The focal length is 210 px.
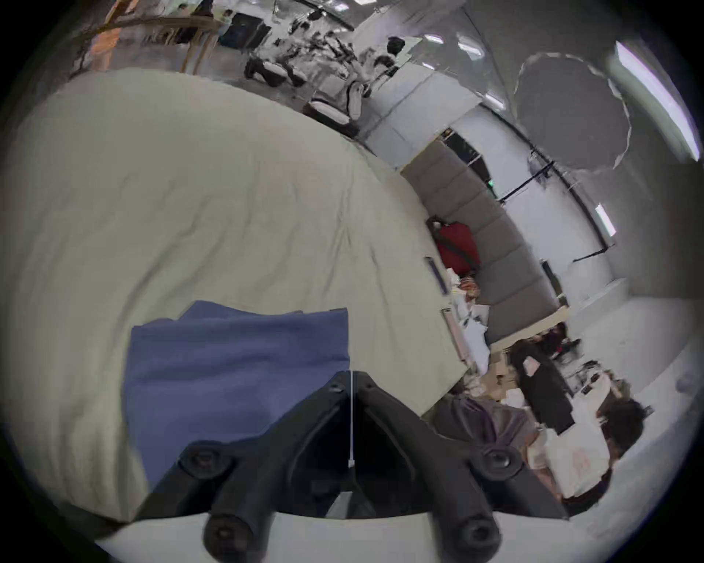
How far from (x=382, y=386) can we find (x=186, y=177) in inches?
17.58

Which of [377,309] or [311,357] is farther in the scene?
[377,309]

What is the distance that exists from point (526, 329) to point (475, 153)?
13.059ft

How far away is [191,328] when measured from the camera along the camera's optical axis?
6.23 inches

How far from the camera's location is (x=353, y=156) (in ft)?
2.570

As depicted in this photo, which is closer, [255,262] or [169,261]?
[169,261]

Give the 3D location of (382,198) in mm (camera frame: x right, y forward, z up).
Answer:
(107, 703, 301)

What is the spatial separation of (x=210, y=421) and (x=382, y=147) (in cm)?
338.6

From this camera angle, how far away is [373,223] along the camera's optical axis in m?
0.542

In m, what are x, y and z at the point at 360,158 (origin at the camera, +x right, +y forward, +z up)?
(0.036, 0.842, 0.564)

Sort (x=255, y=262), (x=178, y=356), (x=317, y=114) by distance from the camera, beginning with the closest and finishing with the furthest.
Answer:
1. (x=178, y=356)
2. (x=255, y=262)
3. (x=317, y=114)

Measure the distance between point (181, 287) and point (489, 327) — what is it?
1.009 metres

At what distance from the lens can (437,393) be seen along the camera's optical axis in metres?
0.379

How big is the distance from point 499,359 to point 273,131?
221.2cm

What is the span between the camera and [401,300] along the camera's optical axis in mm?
446

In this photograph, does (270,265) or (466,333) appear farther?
(466,333)

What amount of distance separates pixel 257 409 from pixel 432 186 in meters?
1.206

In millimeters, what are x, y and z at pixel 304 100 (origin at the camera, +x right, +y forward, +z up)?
(-782, 2522, 3003)

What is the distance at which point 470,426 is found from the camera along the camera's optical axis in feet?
2.116

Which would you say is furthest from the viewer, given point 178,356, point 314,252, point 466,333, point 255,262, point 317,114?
point 317,114

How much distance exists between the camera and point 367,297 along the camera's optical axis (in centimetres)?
37.1

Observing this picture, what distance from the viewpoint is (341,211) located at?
0.462 m

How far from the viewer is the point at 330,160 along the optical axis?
59.4 cm
